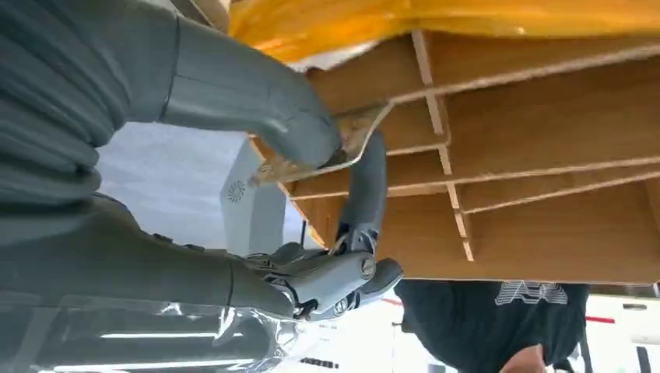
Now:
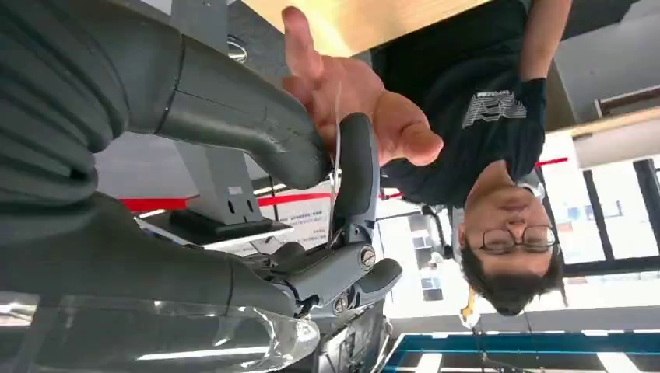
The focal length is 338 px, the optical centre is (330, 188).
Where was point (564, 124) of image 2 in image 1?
[615, 293]
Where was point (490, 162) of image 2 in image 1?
[525, 346]
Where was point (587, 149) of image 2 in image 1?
[640, 322]
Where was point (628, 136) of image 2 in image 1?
out of view
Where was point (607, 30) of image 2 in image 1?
out of view
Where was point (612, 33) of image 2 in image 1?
out of view
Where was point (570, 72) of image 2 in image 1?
hidden
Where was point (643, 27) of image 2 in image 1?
out of view
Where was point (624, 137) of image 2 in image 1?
out of view
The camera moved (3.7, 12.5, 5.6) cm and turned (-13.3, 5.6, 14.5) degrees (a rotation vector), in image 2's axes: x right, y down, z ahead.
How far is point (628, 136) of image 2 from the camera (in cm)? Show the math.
Match in image 1: out of view, so can't triangulate
Estimated depth ≈ 236.6 cm
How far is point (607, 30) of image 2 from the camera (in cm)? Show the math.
Match in image 1: out of view, so can't triangulate
Estimated depth ≈ 257.4 cm
